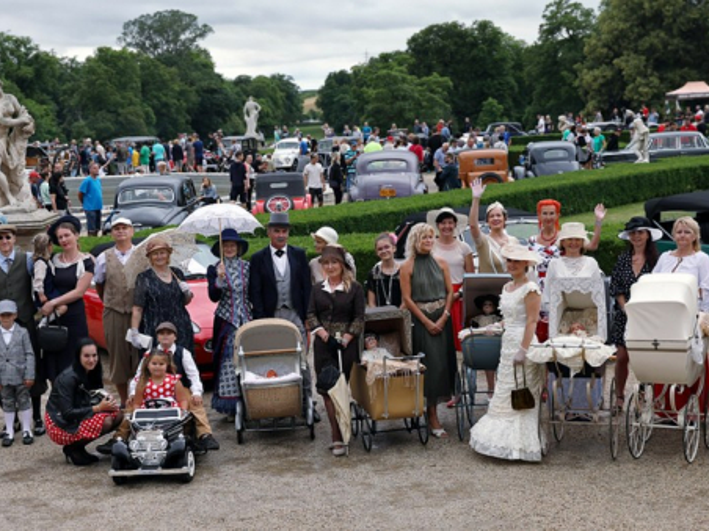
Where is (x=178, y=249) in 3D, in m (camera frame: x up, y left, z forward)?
(0.15, 1.65, 11.74)

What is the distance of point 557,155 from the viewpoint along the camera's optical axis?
33.5 metres

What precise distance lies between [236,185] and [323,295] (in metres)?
20.2

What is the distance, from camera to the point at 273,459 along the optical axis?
10116mm

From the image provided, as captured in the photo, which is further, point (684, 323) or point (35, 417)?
point (35, 417)

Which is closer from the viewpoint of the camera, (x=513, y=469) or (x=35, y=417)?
(x=513, y=469)

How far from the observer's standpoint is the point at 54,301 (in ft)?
36.1

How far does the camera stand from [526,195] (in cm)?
2624

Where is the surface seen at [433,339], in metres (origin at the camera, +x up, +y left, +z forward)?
(-0.62, -0.67, 10.51)

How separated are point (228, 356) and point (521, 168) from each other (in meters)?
23.4

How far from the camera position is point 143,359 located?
10.2 meters

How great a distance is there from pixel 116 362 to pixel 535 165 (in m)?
23.6

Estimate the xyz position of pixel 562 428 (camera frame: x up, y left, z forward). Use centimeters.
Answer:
(-133, -169, 1013)

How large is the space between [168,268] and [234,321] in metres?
0.75

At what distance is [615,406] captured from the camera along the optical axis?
10326 mm

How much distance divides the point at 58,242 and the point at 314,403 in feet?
9.04

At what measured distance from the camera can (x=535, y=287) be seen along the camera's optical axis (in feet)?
32.2

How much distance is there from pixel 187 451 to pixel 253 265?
6.84ft

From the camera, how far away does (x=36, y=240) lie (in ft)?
37.6

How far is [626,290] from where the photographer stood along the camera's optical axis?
10431mm
